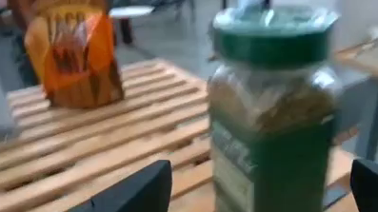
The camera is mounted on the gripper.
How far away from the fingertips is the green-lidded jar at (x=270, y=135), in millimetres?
My estimate: 15 mm.

